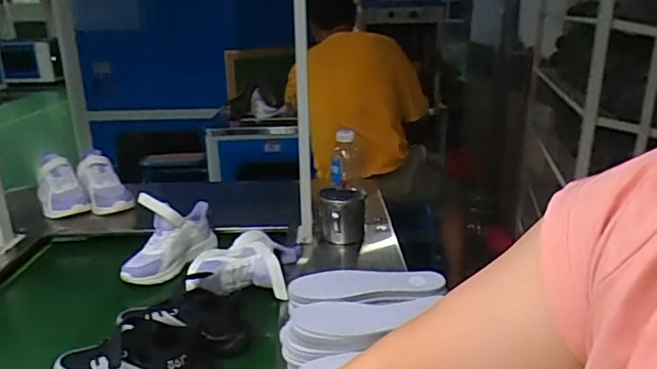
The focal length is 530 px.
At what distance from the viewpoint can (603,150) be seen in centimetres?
131.4

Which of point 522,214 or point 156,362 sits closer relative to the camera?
point 156,362

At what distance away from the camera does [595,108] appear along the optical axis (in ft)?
4.22

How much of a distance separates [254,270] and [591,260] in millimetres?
802

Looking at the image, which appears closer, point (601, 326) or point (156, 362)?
point (601, 326)

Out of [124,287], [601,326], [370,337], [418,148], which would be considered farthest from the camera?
[418,148]

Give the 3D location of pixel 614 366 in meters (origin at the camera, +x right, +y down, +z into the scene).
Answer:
(0.115, 0.073, 0.214)

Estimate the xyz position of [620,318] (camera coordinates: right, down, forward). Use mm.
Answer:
(116, 53, 211)

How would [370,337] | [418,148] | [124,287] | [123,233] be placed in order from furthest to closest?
[418,148], [123,233], [124,287], [370,337]

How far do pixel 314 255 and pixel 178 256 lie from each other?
286 millimetres

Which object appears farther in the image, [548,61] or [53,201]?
[548,61]

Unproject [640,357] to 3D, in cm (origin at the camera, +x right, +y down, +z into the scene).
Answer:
(11.8, 6.5, 20.0)

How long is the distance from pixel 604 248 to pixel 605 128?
121.1 cm

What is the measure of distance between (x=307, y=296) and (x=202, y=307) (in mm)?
173

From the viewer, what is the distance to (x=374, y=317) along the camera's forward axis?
0.77 m

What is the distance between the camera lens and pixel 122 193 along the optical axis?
141.3cm

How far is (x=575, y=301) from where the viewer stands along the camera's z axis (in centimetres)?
24.0

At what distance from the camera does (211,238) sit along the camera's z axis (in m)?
1.25

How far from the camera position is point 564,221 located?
0.860ft

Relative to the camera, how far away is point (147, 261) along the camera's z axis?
1.08 metres

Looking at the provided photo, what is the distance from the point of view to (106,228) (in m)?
1.33

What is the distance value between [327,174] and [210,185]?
654 mm

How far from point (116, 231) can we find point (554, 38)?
72.52 inches
